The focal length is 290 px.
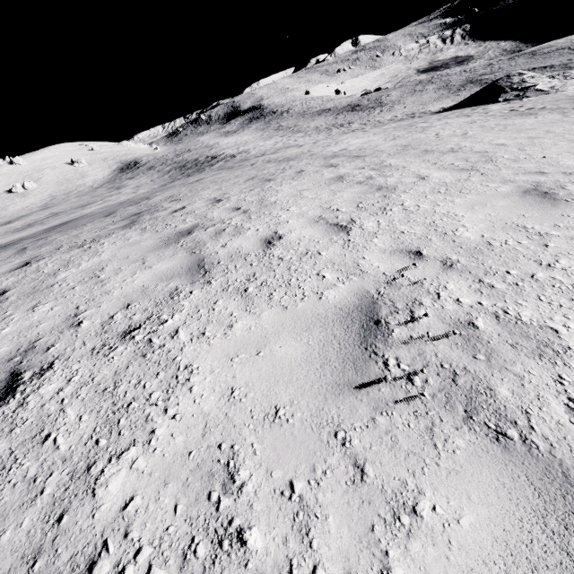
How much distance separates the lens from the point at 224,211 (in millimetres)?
6297

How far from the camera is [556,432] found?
1.50 m

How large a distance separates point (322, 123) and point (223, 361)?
6995 cm

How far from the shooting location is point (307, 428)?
173 cm

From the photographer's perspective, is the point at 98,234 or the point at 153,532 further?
the point at 98,234

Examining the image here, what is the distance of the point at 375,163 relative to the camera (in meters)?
8.80

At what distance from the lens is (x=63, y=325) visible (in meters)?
3.22

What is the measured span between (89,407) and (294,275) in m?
2.22

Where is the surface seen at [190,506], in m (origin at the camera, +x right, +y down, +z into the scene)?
(-0.49, 1.12, 1.46)

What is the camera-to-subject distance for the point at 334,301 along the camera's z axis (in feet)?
9.15

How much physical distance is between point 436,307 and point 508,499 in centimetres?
147

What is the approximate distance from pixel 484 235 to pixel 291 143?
1497 inches

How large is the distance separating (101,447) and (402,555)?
177 centimetres

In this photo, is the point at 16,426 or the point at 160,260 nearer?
the point at 16,426

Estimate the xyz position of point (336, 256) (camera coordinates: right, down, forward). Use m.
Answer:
(0.62, -0.38, 3.60)

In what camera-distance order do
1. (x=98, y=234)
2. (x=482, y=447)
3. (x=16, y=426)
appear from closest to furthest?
1. (x=482, y=447)
2. (x=16, y=426)
3. (x=98, y=234)

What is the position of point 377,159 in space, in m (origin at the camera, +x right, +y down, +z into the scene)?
(3.01, -4.26, 9.57)

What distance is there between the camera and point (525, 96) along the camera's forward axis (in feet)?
79.5

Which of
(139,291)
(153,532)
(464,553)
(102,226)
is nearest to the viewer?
(464,553)

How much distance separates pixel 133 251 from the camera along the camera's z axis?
4.98 meters

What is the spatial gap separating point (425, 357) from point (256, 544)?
4.96 feet

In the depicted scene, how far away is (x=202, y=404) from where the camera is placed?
1.99 m

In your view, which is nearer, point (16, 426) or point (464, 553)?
point (464, 553)
